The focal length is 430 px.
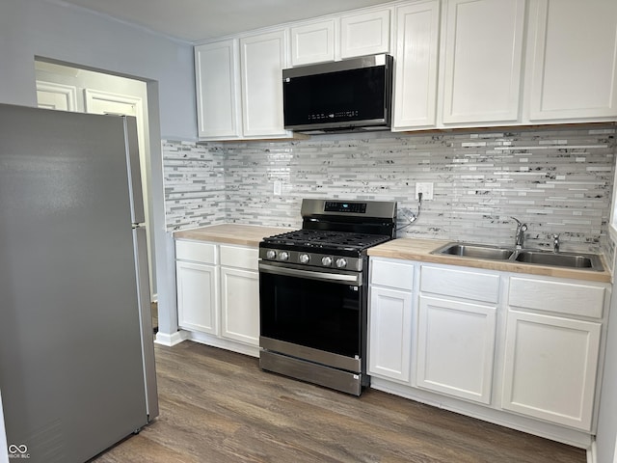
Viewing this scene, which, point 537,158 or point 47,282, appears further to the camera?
point 537,158

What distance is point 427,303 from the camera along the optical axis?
233cm

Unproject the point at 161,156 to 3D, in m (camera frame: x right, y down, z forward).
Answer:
(-1.09, -0.55, 3.17)

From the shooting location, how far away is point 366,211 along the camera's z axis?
2.95 meters

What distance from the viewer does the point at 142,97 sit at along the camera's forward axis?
4223mm

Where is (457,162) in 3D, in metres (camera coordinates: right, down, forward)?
(0.94, -0.43, 2.70)

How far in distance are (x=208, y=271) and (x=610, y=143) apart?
103 inches

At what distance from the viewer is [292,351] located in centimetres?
274

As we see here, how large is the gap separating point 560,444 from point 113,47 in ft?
11.2

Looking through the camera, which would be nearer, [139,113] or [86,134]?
[86,134]

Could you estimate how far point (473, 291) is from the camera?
2.20 metres

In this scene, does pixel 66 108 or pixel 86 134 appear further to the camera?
pixel 66 108

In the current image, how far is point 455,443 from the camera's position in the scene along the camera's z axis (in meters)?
2.14

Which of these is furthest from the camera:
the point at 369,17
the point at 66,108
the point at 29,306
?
the point at 66,108

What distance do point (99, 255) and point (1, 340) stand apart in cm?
50

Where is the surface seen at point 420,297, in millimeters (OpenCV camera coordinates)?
(616, 362, 2354)

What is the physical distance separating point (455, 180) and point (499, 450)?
1524 millimetres

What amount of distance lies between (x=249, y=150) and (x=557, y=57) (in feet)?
7.39

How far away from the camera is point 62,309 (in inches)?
71.9

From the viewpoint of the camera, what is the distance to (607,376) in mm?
1766

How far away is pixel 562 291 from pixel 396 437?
1.08 meters

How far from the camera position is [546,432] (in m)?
2.17

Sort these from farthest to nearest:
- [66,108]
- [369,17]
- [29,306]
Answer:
1. [66,108]
2. [369,17]
3. [29,306]
